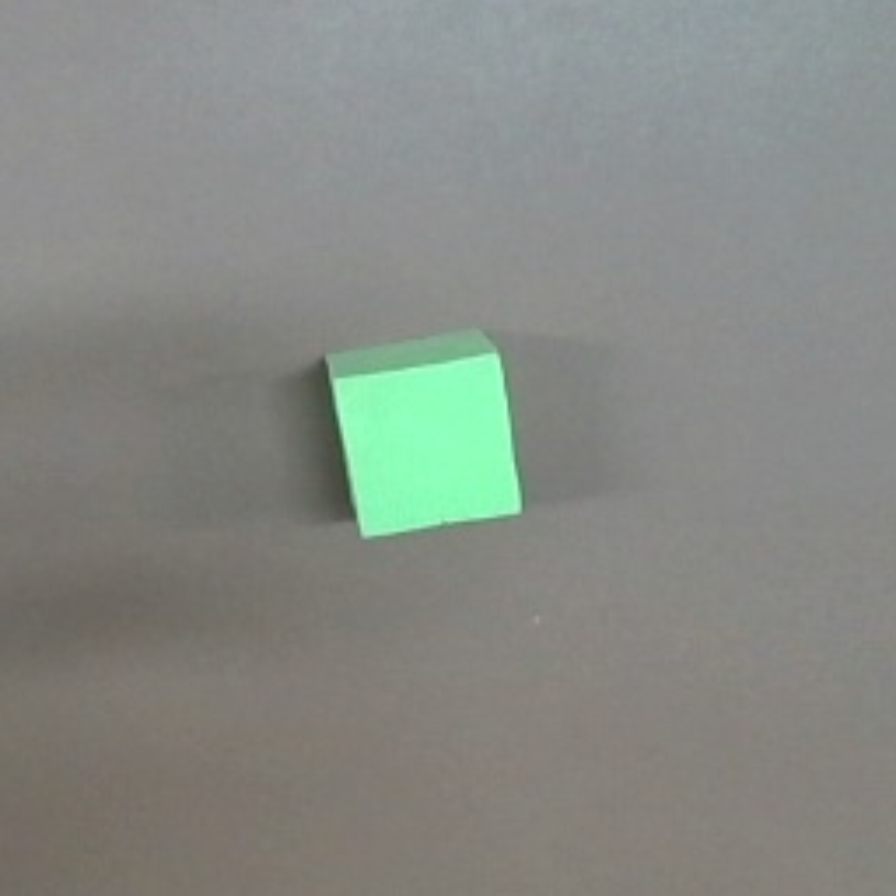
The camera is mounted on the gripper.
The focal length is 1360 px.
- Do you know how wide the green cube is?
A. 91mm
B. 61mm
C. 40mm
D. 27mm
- B
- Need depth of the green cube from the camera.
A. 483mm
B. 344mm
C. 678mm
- A
